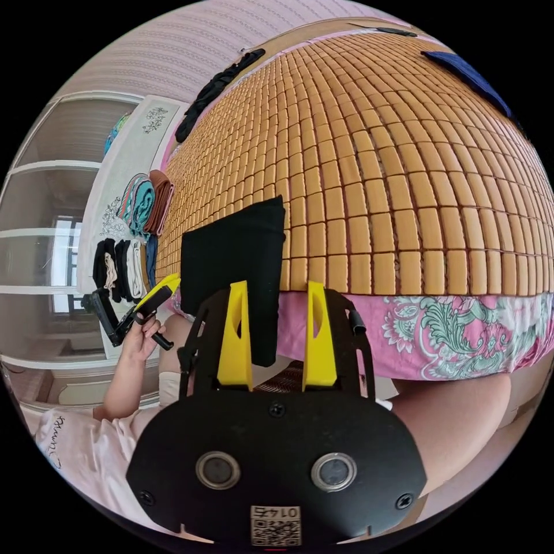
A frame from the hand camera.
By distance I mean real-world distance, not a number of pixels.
The vector from the point at (157, 332) to the point at (397, 217) has a length of 43.2 centimetres.
The point at (139, 310) is at a depth of 23.8 centimetres.
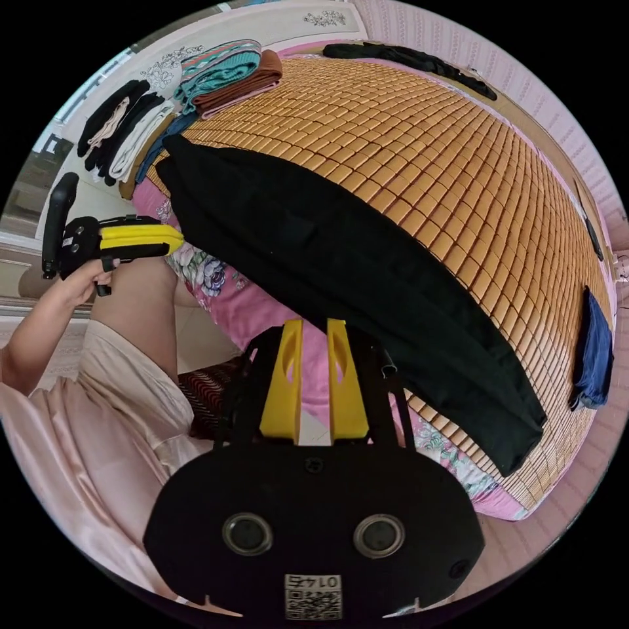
The vector from the point at (234, 350) to the point at (444, 407) has a length of 78.8 centimetres.
The point at (316, 200) is at a depth of 19.3 centimetres.
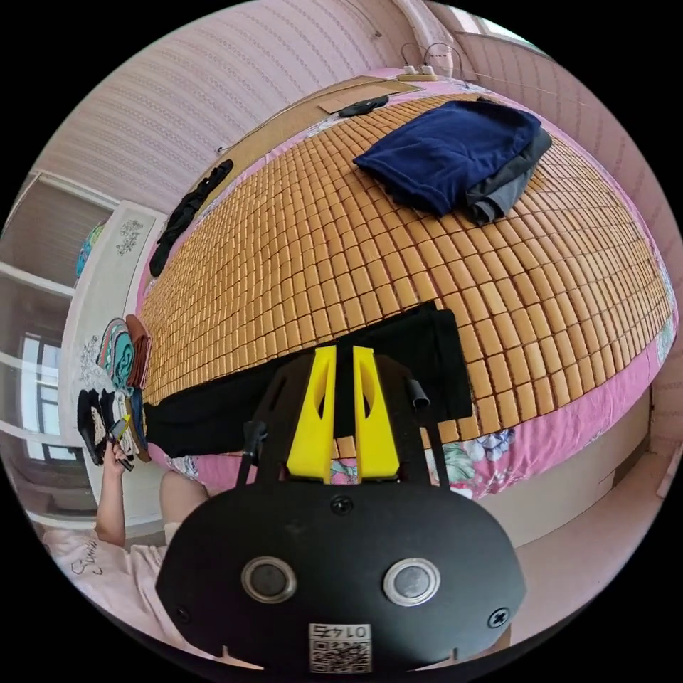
The vector from the point at (244, 253) to the point at (494, 243) has a length of 44.7 centimetres.
The point at (482, 330) is at a depth of 17.9 centimetres.
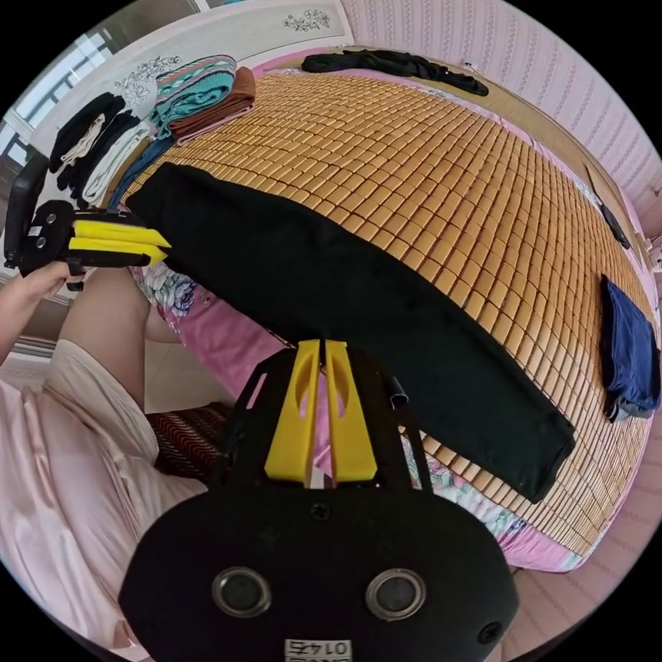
The vector from the point at (335, 321) to the point at (182, 356) has a length of 86.0 centimetres.
The point at (503, 432) is at a depth of 18.7 centimetres.
